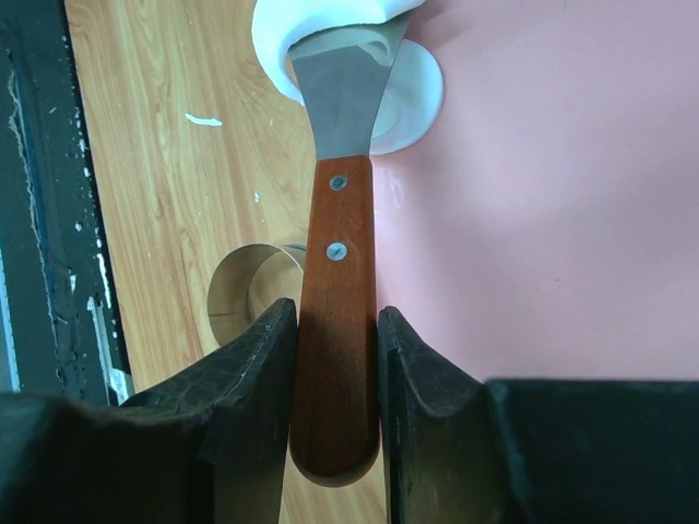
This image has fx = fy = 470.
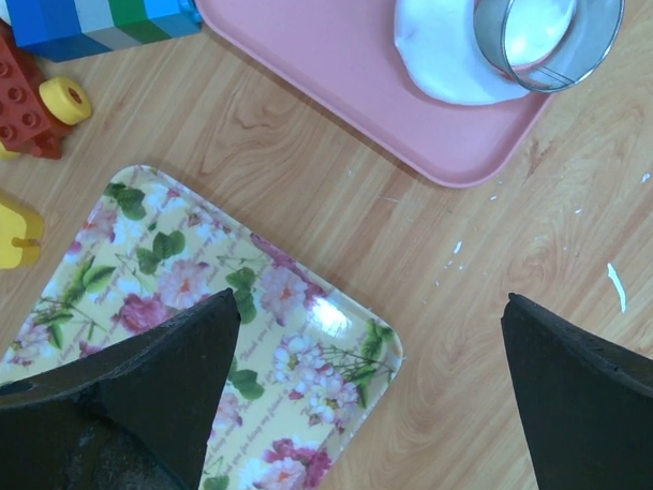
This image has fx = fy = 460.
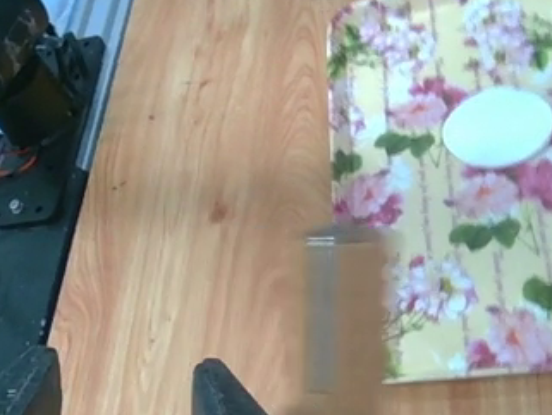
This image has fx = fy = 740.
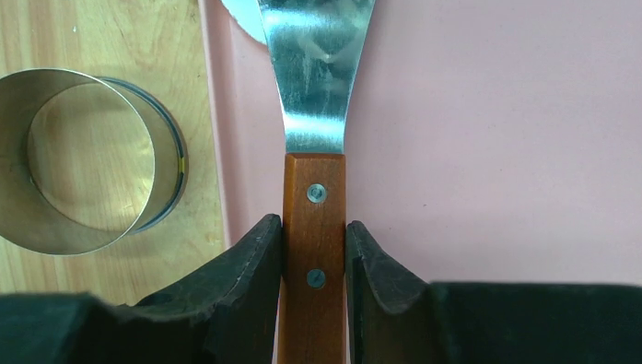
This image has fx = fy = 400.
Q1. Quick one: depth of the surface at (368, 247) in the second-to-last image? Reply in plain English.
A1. It's roughly 45.3 centimetres from the lens.

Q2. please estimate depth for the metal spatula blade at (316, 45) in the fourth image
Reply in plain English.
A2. Roughly 14.9 centimetres.

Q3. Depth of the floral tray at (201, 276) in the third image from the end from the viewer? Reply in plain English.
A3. About 31.0 centimetres.

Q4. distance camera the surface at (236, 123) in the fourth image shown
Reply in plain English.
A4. It's 17.5 centimetres away.

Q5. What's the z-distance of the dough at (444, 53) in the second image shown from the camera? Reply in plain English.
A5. Around 25.4 centimetres.

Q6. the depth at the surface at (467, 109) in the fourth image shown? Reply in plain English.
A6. Approximately 18.0 centimetres.

